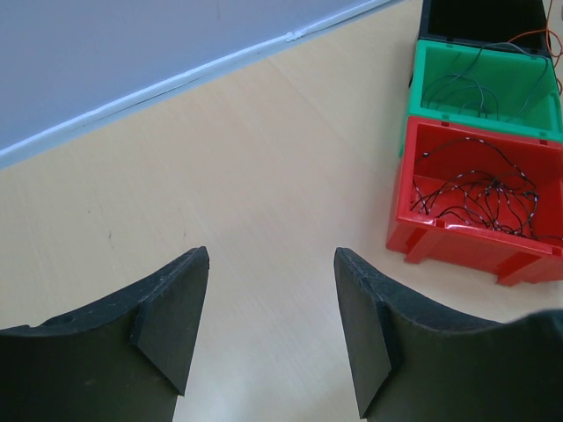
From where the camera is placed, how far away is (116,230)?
36.6cm

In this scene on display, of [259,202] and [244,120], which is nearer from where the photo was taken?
[259,202]

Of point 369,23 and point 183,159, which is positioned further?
point 369,23

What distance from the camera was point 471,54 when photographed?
37.8cm

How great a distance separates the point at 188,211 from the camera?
0.376 meters

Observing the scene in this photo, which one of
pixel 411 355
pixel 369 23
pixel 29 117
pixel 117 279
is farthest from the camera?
pixel 369 23

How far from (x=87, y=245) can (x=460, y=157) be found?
398mm

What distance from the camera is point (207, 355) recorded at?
30.5 centimetres

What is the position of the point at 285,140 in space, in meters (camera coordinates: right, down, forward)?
(0.002, -0.093, 0.421)

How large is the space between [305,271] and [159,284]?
25.0cm

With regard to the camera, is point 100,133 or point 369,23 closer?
point 100,133

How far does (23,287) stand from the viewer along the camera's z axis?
1.107ft

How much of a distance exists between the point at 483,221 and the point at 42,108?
524mm

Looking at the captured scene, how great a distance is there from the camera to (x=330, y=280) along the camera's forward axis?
33.6 centimetres

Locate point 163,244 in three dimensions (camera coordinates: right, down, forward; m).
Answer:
(-0.126, 0.030, 0.357)

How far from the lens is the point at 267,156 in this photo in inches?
16.14

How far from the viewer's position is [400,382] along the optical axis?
0.067 metres

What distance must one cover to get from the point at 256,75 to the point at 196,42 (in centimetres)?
8.9

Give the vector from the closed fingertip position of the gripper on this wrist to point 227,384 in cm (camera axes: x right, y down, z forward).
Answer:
(-4.3, 12.8, 14.4)

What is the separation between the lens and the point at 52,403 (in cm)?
5.5

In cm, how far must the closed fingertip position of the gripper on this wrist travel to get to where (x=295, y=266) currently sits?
19.7

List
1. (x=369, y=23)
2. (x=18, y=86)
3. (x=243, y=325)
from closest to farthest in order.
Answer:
1. (x=243, y=325)
2. (x=18, y=86)
3. (x=369, y=23)

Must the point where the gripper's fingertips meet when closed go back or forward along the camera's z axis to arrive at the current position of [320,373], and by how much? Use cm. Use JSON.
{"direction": "forward", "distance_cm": 14.7}

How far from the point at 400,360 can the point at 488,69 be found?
43.0cm

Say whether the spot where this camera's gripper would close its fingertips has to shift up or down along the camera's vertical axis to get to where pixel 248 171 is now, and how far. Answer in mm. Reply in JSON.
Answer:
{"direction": "up", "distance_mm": 67}

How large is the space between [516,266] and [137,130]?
439 mm

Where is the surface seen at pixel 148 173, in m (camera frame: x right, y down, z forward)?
(-0.159, -0.050, 0.401)
